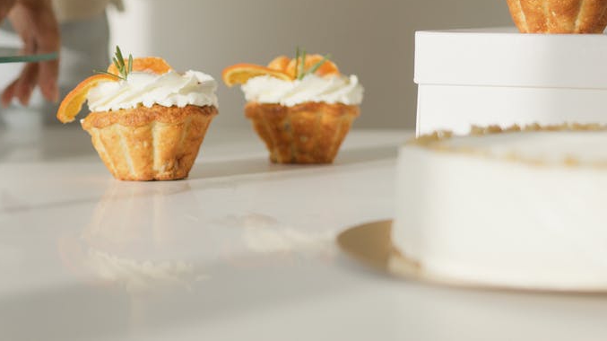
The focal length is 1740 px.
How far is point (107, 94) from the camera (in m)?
0.91
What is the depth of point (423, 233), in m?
0.67
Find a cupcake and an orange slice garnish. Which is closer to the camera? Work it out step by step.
Cupcake: pixel (144, 117), depth ≈ 89.9 cm
Orange slice garnish: pixel (248, 73), depth ≈ 98.9 cm
Compare the depths: 89.9 < 98.9
Answer: cupcake
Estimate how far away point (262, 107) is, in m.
0.98
